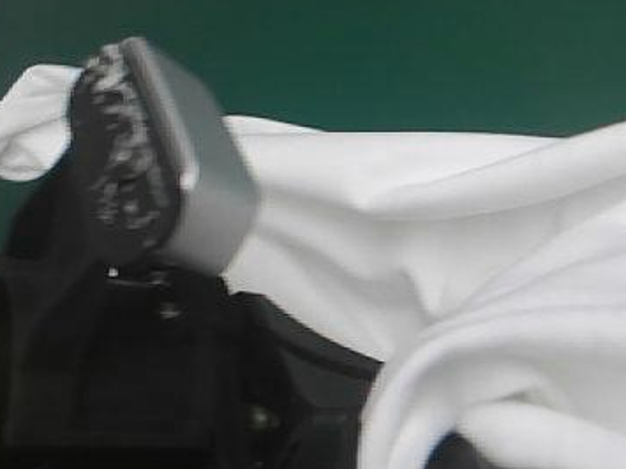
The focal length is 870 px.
Estimate how far from the lens the spot at pixel (156,14) is.
I'd say 531 millimeters.
Has the spot at pixel (291,20) got more than 1000 millimeters of space between it and the camera? Answer yes or no.
No
Along the viewing direction, how far away is the spot at pixel (297,20)?
The depth is 442 millimeters.
How far apart, point to point, are the spot at pixel (247,90) and the spot at pixel (297,20)?
The distance is about 43 millimeters.
